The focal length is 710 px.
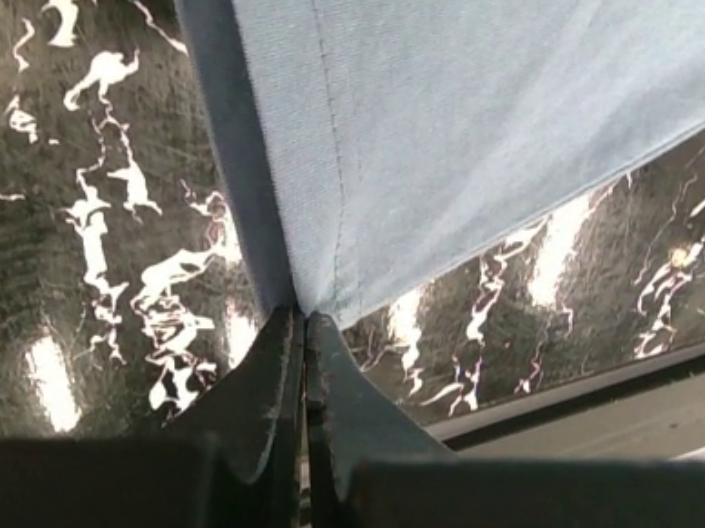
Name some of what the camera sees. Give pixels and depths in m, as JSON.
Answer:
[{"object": "cloth", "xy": [513, 9], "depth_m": 0.210}]

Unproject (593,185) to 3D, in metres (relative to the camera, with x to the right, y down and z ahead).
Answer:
(0.091, -0.030, 0.273)

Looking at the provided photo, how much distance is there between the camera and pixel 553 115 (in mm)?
242

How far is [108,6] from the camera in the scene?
16.8 centimetres

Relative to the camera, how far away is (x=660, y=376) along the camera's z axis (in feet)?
1.516

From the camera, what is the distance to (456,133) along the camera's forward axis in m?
0.230

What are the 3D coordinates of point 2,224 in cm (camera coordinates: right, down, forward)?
(-10.1, -1.2, 19.9)

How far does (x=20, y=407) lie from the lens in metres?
0.255

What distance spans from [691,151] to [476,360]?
137 mm

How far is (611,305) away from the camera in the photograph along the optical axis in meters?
0.373

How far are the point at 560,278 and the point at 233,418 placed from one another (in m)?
0.271

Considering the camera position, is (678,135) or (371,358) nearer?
(371,358)

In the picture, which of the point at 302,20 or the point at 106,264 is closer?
the point at 302,20

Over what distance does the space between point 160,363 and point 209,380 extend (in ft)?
0.582

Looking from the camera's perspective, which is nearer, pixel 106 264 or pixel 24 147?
pixel 24 147

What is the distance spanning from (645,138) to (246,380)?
0.698 feet

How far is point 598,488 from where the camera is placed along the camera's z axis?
0.113ft

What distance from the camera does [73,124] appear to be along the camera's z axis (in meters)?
0.186
